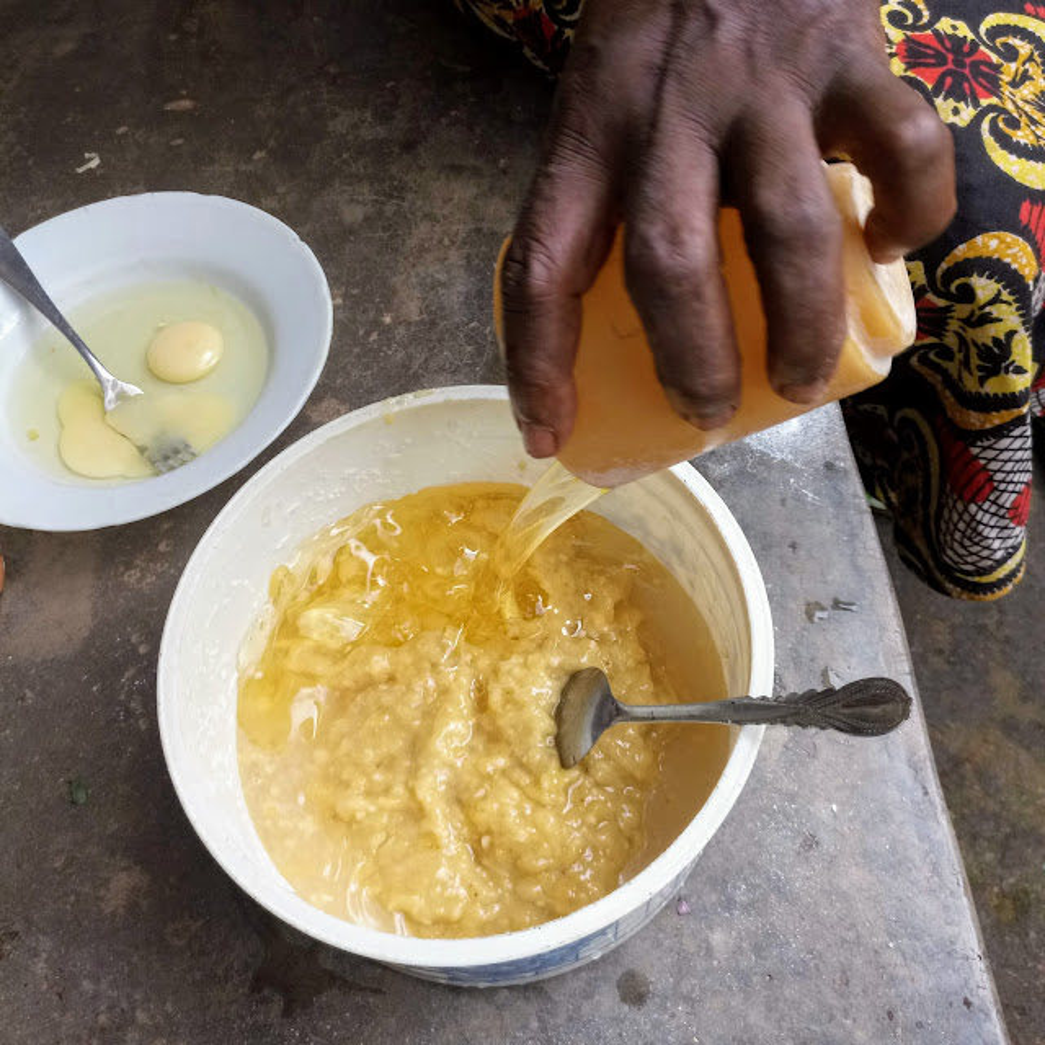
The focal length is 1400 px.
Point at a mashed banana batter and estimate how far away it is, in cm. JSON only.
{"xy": [458, 717], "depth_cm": 63.4}
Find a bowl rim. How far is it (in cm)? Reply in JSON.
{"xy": [505, 939], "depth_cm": 52.5}
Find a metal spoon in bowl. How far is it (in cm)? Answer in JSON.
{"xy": [791, 707], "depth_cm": 55.3}
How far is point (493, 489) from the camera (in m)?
0.721
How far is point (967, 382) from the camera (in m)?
0.768
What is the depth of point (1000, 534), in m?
0.823
